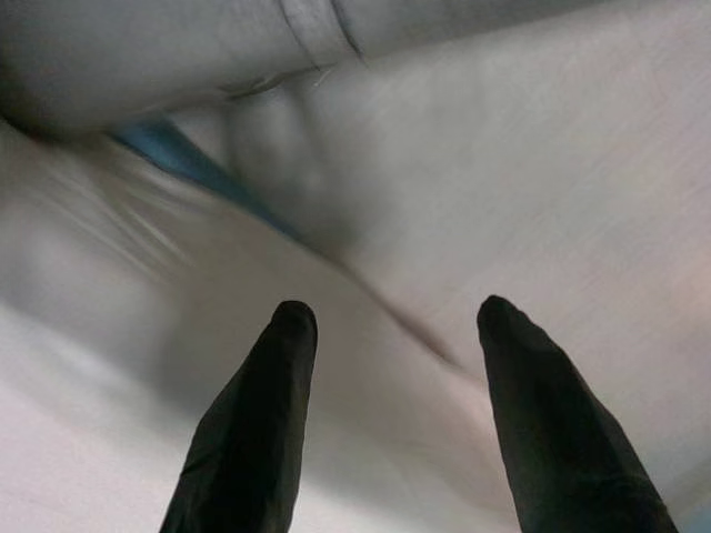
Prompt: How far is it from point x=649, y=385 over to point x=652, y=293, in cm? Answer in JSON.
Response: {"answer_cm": 23.3}

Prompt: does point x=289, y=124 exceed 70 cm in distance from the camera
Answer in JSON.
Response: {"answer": false}

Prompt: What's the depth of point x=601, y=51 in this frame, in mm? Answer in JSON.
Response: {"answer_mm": 632}

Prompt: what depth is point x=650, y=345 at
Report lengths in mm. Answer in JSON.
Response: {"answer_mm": 929}

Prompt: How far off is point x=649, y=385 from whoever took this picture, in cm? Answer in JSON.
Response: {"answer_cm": 97.4}

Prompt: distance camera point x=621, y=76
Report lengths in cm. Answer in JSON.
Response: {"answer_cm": 66.8}

